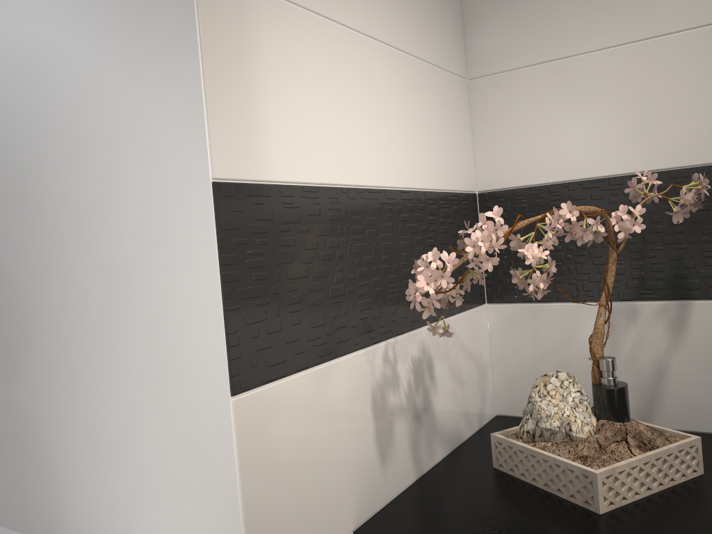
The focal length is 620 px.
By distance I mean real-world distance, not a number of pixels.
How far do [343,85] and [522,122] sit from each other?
59cm

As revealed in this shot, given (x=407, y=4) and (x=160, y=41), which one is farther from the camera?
(x=407, y=4)

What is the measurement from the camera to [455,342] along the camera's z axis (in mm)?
1365

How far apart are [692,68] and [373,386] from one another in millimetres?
923

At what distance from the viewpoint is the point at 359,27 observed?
3.65ft

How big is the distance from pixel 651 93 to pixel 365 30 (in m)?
0.64

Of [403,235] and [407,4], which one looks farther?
[407,4]

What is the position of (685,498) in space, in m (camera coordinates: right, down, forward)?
(0.54, 0.41, 1.01)

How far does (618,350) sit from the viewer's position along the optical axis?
1.38 meters

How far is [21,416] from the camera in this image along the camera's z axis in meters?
1.06

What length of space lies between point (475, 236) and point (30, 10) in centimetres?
81

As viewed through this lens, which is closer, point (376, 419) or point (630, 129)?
point (376, 419)

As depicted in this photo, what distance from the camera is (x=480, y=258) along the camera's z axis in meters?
1.03

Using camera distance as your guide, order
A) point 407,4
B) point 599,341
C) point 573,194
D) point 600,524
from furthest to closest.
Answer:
point 573,194 → point 407,4 → point 599,341 → point 600,524

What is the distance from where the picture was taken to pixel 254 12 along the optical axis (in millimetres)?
873

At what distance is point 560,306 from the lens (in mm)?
1442

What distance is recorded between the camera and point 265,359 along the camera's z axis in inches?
33.2

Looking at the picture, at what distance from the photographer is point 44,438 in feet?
3.37

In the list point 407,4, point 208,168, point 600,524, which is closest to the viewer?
point 208,168

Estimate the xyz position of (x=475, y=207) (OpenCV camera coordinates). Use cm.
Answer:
(29, -10, 152)

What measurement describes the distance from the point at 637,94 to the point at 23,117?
120 centimetres

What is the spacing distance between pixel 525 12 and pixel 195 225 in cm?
103

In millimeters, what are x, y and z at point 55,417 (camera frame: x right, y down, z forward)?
(-490, 279, 1006)
